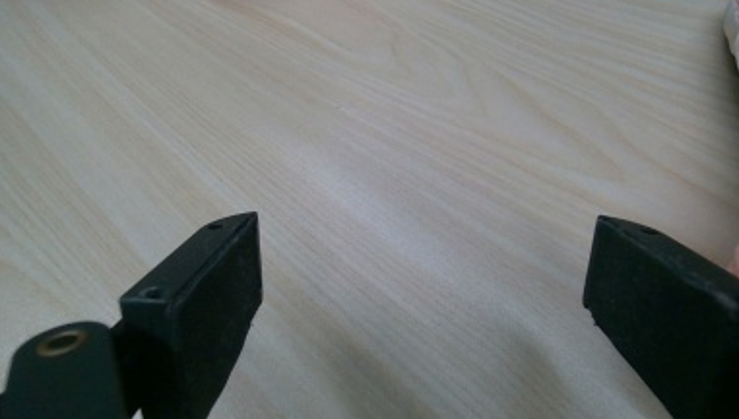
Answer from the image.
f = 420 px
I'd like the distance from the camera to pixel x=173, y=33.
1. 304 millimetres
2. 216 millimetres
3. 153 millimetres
2
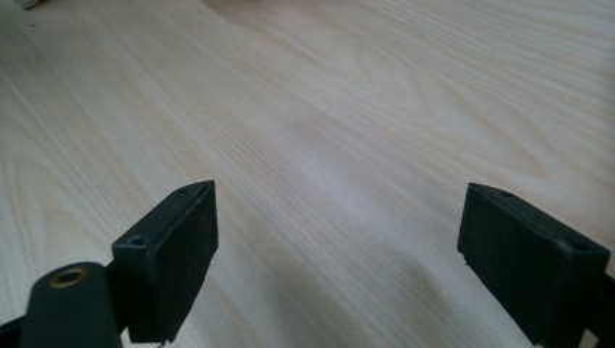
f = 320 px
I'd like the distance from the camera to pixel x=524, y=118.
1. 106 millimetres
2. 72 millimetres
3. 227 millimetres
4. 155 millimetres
4
